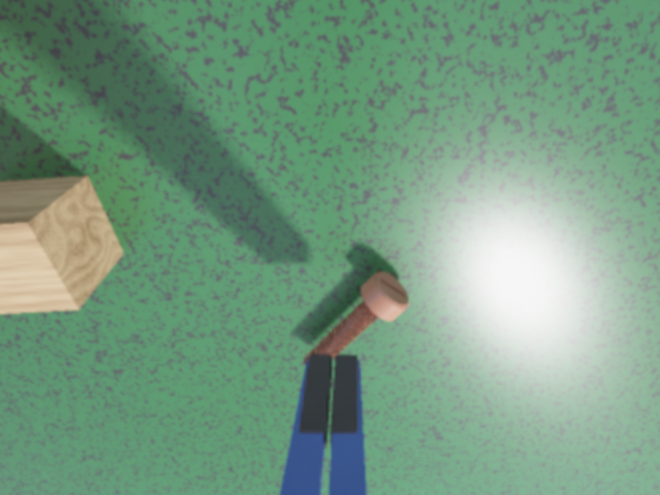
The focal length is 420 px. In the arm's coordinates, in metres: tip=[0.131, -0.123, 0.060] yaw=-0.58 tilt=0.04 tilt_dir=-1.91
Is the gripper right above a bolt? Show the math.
Bolt: pixel (377, 301)
Spot straight below the gripper: (337, 303)
Error right in the picture ~ 0.014 m
Error up in the picture ~ 0.013 m
Picture right, in the arm's axes = (cos(yaw), sin(yaw)) = (cos(-0.58), sin(-0.58)) = (0.836, -0.548)
Picture up, in the arm's axes = (-sin(yaw), cos(yaw)) = (0.548, 0.836)
Move = error right * picture right + error up * picture up = 0.014 * (0.836, -0.548) + 0.013 * (0.548, 0.836) = (0.019, 0.003) m
New position = tip + move = (0.131, -0.123) + (0.019, 0.003) = (0.150, -0.120) m
Length of the move = sqrt(0.019**2 + 0.003**2) = 0.019 m
Lined up (within 0.02 m)? 0.019 < 0.02, so yes
